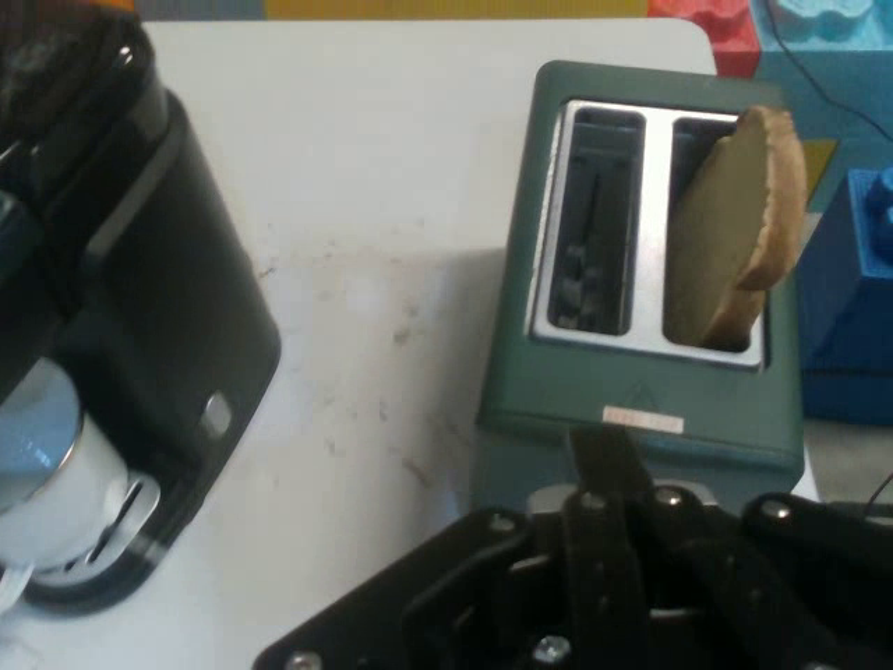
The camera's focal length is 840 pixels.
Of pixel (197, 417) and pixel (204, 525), pixel (204, 525) is lower.
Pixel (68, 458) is 3.8 inches above the work surface.
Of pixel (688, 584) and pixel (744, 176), pixel (744, 176) is lower.
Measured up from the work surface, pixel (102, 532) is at 1.3 inches.
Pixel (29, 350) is 6.9 inches above the work surface.
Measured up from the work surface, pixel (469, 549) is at 12.6 inches.
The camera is 17.5 inches above the work surface.
